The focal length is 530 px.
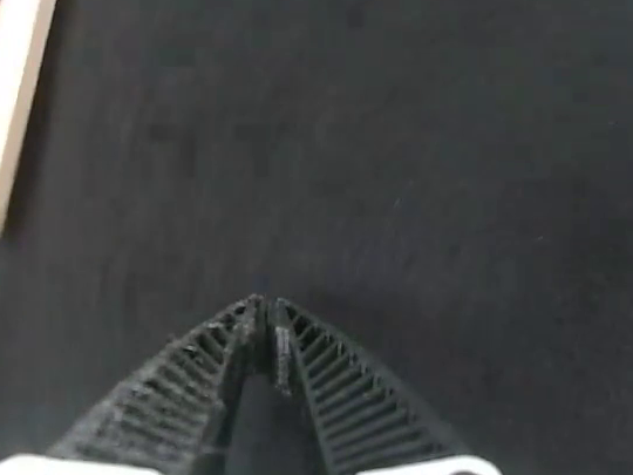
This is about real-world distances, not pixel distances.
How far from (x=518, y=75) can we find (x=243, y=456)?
0.136m

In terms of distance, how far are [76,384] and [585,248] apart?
0.147 m

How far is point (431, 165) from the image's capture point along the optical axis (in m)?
0.157

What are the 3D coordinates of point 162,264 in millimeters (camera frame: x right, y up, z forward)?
(-42, -7, 144)

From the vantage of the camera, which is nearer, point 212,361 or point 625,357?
point 212,361

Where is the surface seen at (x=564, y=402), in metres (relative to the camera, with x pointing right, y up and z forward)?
(0.069, -0.046, 0.153)

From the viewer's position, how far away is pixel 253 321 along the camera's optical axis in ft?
0.399

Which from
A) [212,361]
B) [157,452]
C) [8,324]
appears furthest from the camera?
[8,324]

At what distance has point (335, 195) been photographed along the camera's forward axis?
153mm

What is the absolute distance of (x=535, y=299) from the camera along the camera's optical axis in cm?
15.5

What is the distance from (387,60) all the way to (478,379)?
9.6cm

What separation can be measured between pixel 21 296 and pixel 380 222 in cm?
10.0

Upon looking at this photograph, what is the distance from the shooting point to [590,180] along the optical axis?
0.531 ft

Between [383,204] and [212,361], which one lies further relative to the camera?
[383,204]

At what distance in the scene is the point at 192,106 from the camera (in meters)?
0.151

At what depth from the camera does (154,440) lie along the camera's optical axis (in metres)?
0.085

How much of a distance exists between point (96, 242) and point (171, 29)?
6.5 centimetres

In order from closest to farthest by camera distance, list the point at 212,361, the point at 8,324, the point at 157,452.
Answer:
the point at 157,452, the point at 212,361, the point at 8,324

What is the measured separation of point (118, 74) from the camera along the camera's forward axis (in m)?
0.151

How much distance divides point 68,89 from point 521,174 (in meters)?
0.133

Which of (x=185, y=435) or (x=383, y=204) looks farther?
(x=383, y=204)

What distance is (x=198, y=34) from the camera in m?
0.155

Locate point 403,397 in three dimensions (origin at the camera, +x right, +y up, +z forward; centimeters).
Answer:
(1.5, -2.8, 9.5)
